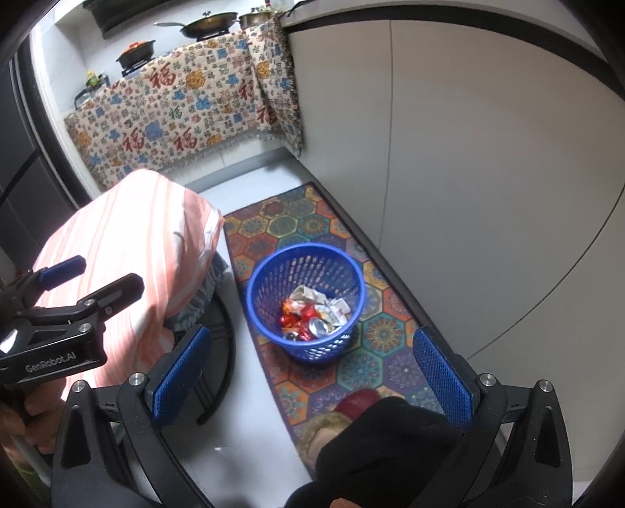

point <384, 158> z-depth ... 49.1 centimetres
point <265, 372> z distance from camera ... 59.9 centimetres
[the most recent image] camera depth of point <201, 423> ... 50.5 centimetres
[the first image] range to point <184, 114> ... 85.0 centimetres
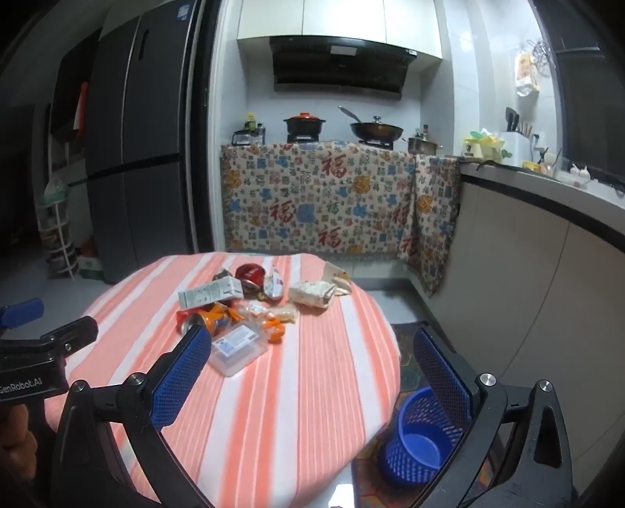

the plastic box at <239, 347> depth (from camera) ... 32.7 centimetres
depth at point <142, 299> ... 44.8 centimetres
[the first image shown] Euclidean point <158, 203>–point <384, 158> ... 48.3 centimetres
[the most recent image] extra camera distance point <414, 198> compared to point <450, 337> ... 23.2 centimetres
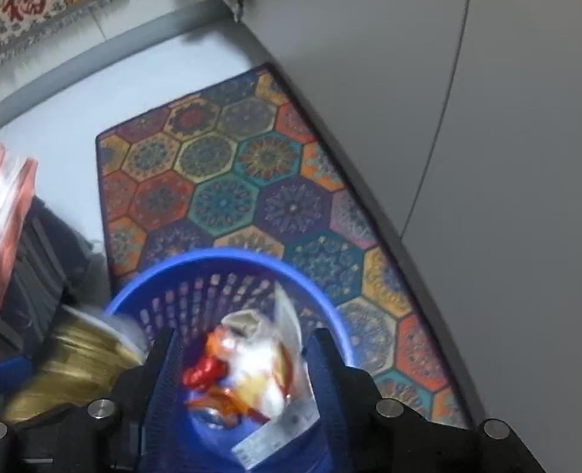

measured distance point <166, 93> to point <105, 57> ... 29.8 centimetres
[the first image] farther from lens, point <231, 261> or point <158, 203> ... point <231, 261>
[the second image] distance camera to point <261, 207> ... 114.1 centimetres
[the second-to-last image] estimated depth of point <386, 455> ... 44.9 centimetres
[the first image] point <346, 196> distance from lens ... 78.3 centimetres
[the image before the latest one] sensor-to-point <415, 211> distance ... 107.7 centimetres
